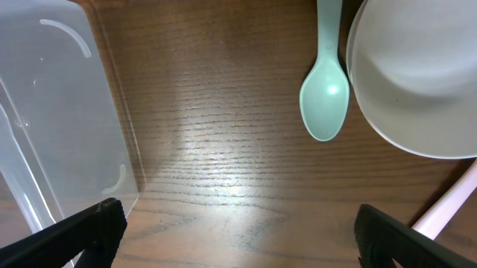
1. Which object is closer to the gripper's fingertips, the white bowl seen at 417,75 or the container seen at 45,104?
The white bowl.
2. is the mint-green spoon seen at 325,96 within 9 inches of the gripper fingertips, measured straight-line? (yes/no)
Yes.
